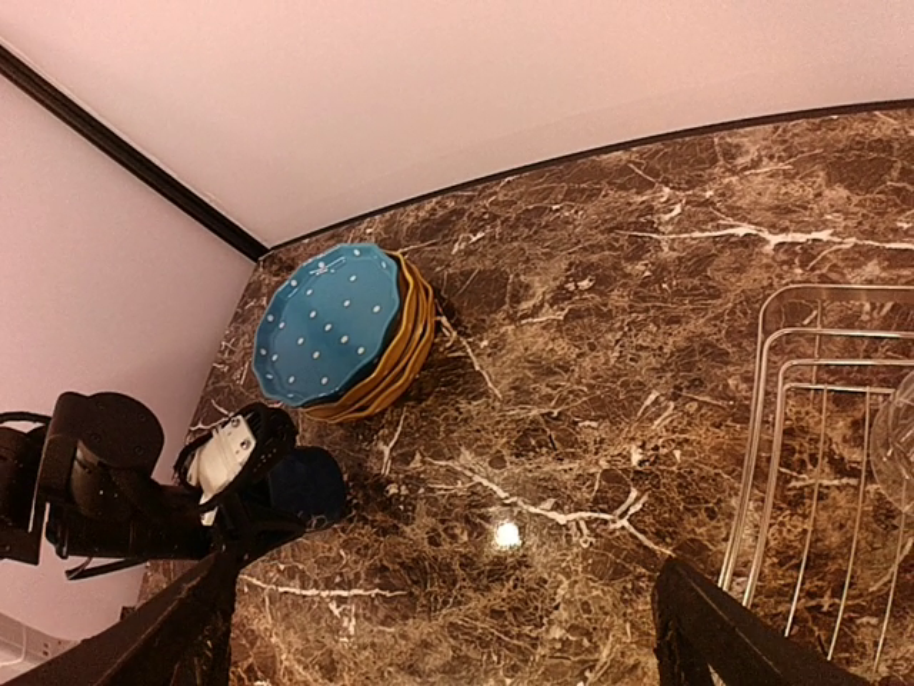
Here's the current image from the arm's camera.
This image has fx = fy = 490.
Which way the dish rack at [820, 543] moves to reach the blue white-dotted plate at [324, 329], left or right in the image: left.
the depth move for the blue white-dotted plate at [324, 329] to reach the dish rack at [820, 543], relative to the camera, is closer
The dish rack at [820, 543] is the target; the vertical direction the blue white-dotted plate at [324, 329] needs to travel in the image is down.
